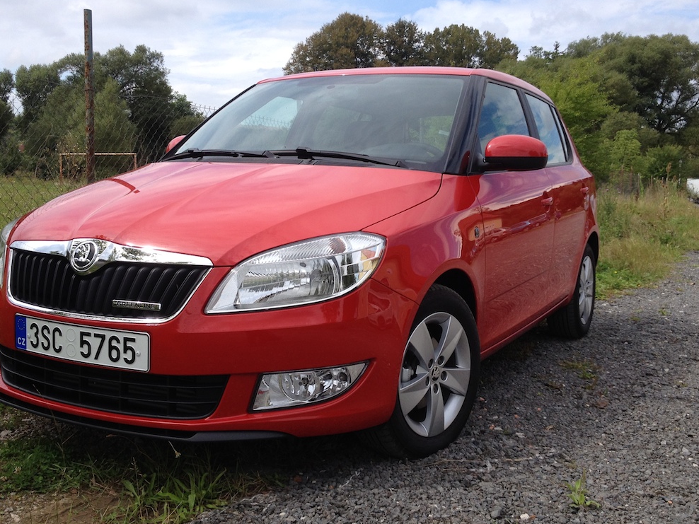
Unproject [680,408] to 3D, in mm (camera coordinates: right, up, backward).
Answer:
(1725, -762, -3877)

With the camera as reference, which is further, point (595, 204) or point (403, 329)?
point (595, 204)

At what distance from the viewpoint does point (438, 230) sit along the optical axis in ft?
9.72

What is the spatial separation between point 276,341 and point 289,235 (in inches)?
14.5

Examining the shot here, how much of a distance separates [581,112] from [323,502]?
14.3 m

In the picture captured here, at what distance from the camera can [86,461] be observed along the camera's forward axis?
2.92 m

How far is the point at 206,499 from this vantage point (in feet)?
8.60

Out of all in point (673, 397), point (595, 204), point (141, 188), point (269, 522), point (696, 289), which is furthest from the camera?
point (696, 289)

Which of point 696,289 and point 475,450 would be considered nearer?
point 475,450

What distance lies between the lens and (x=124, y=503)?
2.61 m

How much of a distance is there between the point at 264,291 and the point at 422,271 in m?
0.66

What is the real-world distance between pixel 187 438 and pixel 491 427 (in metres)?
1.53

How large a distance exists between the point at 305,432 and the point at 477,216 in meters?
1.28

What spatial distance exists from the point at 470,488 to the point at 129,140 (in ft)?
24.5

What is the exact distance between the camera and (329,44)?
55294 mm

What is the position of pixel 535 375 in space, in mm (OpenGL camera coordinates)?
(1089, -664, -4370)

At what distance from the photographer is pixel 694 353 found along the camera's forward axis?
5074mm

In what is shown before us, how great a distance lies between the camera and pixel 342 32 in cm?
5466

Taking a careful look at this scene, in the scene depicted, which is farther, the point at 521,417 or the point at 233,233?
the point at 521,417

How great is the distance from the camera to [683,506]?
270 cm

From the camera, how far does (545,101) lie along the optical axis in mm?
5103

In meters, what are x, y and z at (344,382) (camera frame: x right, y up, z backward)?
(-0.02, -0.42, -2.61)

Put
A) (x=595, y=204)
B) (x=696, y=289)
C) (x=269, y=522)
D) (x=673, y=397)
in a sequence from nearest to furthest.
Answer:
(x=269, y=522), (x=673, y=397), (x=595, y=204), (x=696, y=289)
